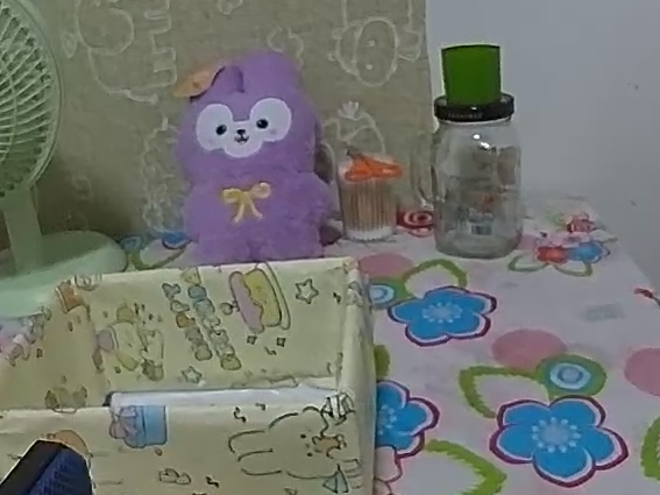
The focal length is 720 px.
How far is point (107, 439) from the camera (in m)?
0.30
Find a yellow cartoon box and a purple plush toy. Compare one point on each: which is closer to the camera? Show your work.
Yellow cartoon box: pixel (193, 369), depth ~ 45.3 cm
Purple plush toy: pixel (258, 200), depth ~ 63.3 cm
Depths: 45.3 < 63.3
Closer to the camera: yellow cartoon box
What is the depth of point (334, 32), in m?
0.71
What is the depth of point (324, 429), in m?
0.30
